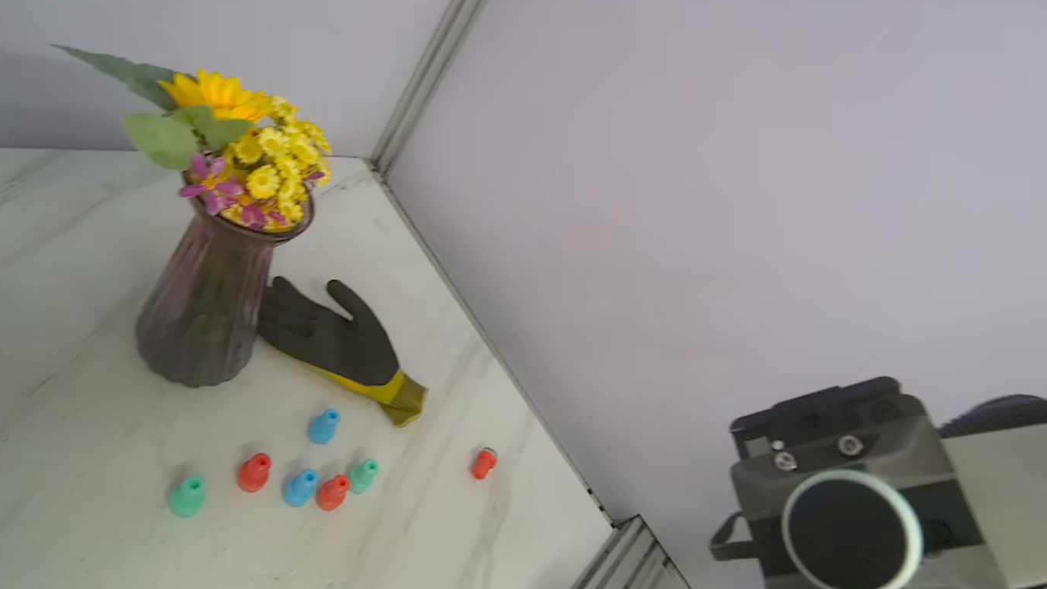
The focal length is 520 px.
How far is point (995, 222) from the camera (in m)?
0.51
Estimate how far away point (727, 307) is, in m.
0.67
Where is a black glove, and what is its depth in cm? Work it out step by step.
Position in the image: (346, 349)
Edge pixels: (326, 375), (369, 309)
Size in pixels = √((369 - 326)² + (375 - 309)²) = 79 px
Physical size ≈ 10.0 cm
Depth = focal length × physical size / size in pixels = 520 × 10.0 / 79 = 65.8 cm
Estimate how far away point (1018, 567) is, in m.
0.16
